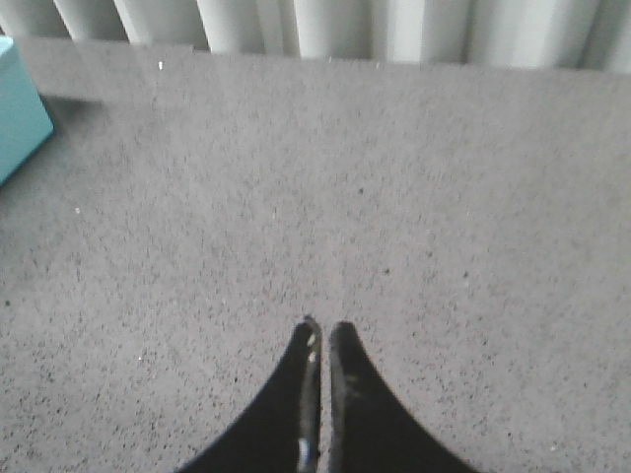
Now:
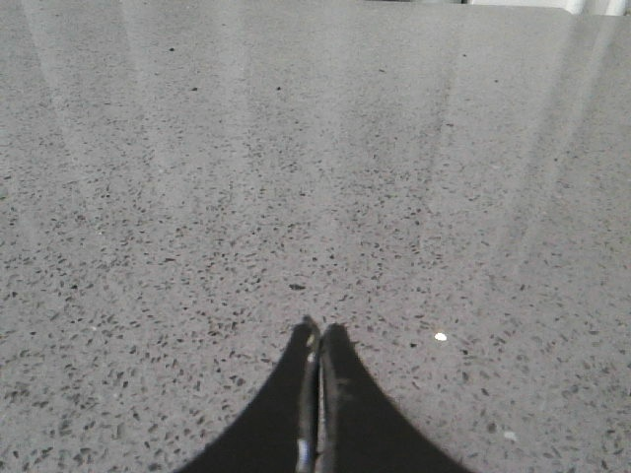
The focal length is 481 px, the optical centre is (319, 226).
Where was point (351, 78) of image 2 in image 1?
[541, 255]
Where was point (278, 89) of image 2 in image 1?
[465, 273]
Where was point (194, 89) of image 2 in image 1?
[387, 270]
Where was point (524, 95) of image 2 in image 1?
out of view
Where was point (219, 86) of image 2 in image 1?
[409, 265]
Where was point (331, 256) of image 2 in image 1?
out of view
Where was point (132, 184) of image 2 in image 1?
hidden
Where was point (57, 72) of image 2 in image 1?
[269, 234]
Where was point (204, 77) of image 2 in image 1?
[394, 247]
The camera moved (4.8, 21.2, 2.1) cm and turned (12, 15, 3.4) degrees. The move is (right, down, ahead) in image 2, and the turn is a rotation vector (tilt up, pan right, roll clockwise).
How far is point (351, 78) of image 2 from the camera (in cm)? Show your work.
In image 1: (541, 255)
Lens distortion: small
With the camera's turn undone = (541, 255) rotated by (-12, -15, -3.4) degrees = (410, 344)
Parallax in y = 344 - 78 = 266 px
Pixels from centre = 344 - 226 = 118 px
Depth = (focal length · move down - pixels from centre · move ahead) / parallax = (481 · 21.2 - 118 · 2.1) / 266 = (10197.2 - 247.8) / 266 = 9949.4 / 266 = 37.4 cm
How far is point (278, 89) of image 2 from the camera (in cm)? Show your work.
In image 1: (465, 273)
Lens distortion: small
With the camera's turn undone = (465, 273) rotated by (-12, -15, -3.4) degrees = (343, 369)
Parallax in y = 369 - 89 = 280 px
Pixels from centre = 369 - 226 = 143 px
Depth = (focal length · move down - pixels from centre · move ahead) / parallax = (481 · 21.2 - 143 · 2.1) / 280 = (10197.2 - 300.3) / 280 = 9896.9 / 280 = 35.3 cm
